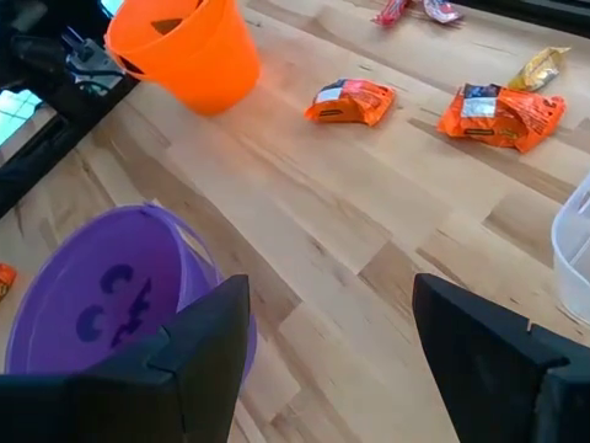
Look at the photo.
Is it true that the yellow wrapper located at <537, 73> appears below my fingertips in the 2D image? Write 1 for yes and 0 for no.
0

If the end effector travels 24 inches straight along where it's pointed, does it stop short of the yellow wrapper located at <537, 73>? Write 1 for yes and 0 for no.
0

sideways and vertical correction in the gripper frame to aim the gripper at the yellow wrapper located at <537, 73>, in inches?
7.0 inches to the right / 2.2 inches up

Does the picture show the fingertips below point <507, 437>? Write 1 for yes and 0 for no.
0

